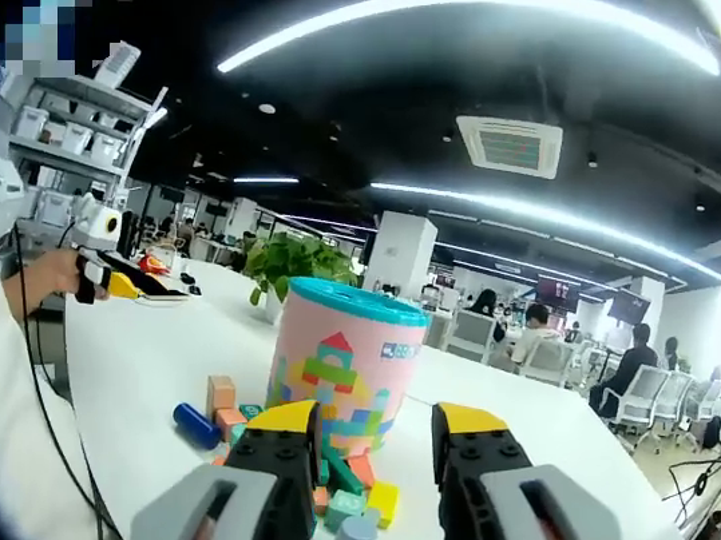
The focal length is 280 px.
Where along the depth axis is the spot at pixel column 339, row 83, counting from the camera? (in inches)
93.3 in
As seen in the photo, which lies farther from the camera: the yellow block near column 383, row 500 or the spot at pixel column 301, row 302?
The spot at pixel column 301, row 302
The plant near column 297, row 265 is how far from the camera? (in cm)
78.4 cm
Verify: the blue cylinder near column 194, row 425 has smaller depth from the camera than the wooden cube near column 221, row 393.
Yep
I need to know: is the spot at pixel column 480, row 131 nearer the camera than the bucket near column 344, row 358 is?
Nope
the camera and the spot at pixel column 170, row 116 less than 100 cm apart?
Nope
